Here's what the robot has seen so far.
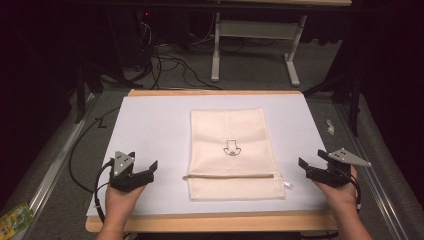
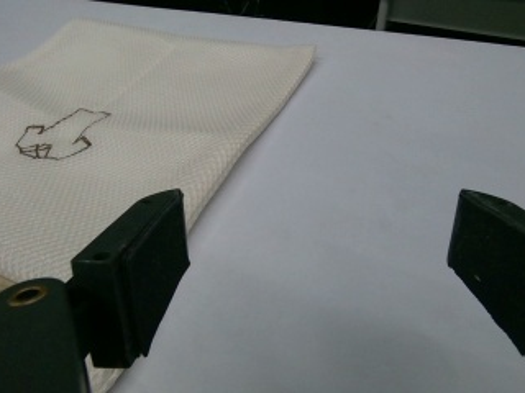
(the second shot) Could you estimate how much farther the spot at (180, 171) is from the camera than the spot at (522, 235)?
The spot at (180, 171) is 6.7 inches farther back.
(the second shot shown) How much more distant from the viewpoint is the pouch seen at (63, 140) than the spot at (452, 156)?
About 1.4 inches.
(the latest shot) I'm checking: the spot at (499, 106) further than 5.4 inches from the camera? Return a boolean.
true
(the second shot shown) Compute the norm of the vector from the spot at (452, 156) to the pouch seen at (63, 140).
Around 11.1 inches.
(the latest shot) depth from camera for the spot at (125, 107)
The depth is 11.8 inches.
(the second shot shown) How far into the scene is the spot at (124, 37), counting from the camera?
Somewhere near 15.2 inches.
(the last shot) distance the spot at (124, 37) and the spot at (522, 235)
About 16.3 inches.
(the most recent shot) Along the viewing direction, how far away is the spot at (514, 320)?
2.9 inches or so.
